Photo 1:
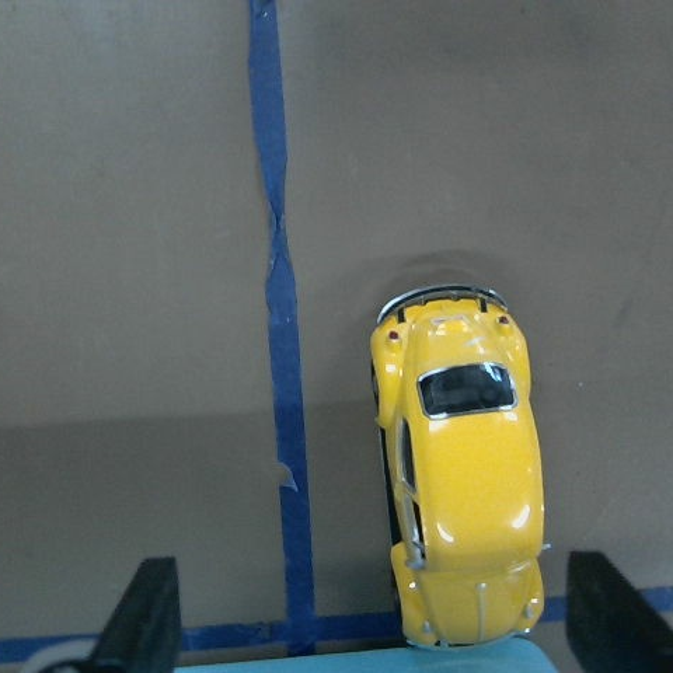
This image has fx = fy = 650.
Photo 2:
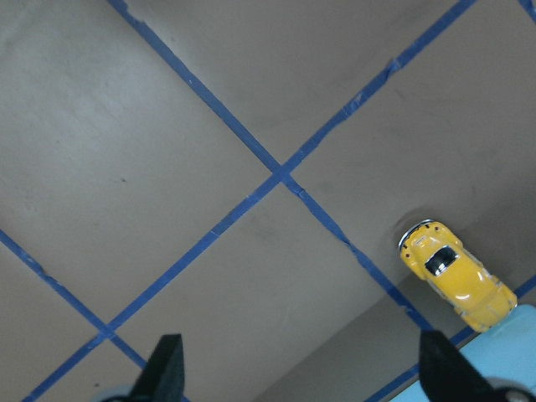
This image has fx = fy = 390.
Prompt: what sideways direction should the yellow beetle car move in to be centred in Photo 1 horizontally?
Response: left

